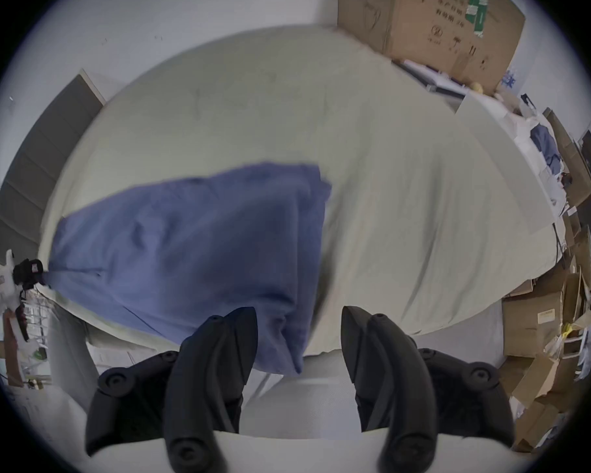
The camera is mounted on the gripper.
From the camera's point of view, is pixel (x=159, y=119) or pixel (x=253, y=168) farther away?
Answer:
pixel (x=159, y=119)
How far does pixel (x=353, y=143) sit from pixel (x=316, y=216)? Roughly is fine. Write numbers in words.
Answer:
one hundred eleven millimetres
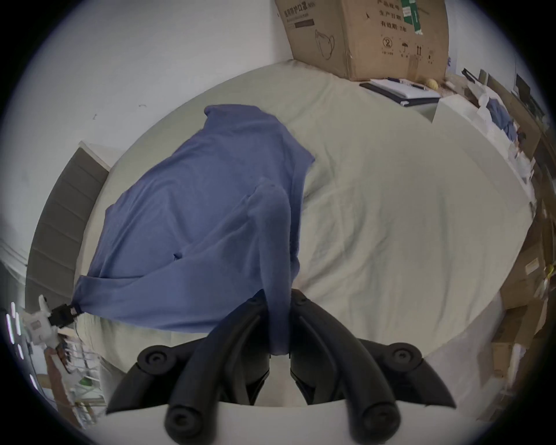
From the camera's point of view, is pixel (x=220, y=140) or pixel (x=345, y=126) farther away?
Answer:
pixel (x=220, y=140)
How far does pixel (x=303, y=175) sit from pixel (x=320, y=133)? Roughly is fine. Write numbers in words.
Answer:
ninety-seven millimetres
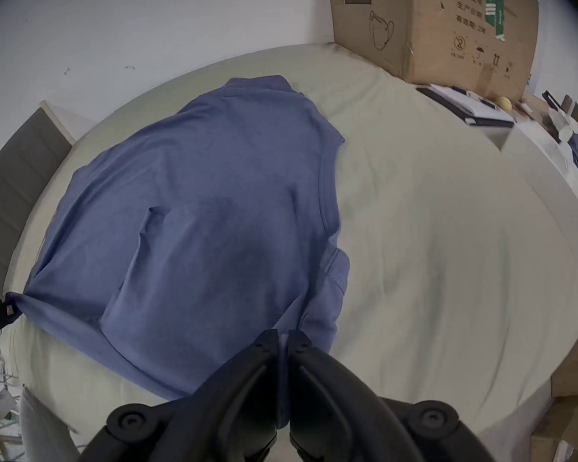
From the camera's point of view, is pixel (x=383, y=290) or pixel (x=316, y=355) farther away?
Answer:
pixel (x=383, y=290)
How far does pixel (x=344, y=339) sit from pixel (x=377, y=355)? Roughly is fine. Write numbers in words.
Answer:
twenty-eight millimetres
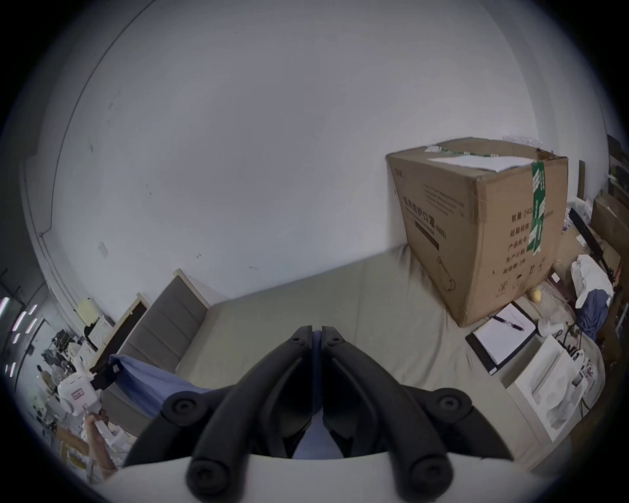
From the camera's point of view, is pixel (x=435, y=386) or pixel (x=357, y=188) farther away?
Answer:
pixel (x=357, y=188)
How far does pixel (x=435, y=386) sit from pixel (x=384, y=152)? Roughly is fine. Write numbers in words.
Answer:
nine hundred thirty millimetres
